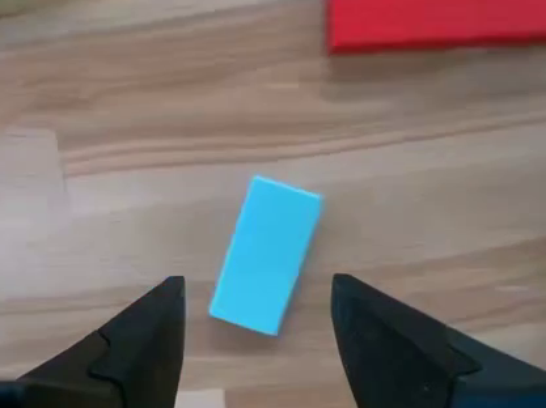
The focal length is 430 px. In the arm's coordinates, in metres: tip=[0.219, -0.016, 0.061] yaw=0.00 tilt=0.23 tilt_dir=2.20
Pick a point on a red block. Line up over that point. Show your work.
Red block: pixel (385, 15)
Where the gripper would land: (270, 243)
Gap right in the image ≈ 0.039 m
Gap up in the image ≈ 0.084 m
Image right, in the arm's axes = (cos(yaw), sin(yaw)) = (cos(0.00), sin(0.00)) = (1.000, 0.000)
Image up, in the arm's axes = (-sin(yaw), cos(yaw)) = (0.000, 1.000)
Move = gap right * image right + gap up * image up = 0.039 * (1.000, 0.000) + 0.084 * (0.000, 1.000) = (0.039, 0.084) m
Target = tip + move = (0.219, -0.016) + (0.039, 0.084) = (0.258, 0.068) m
Distance to move = sqrt(0.039^2 + 0.084^2) = 0.093 m
Lined up before moving (within 0.02 m)? 0.093 >= 0.02, so no
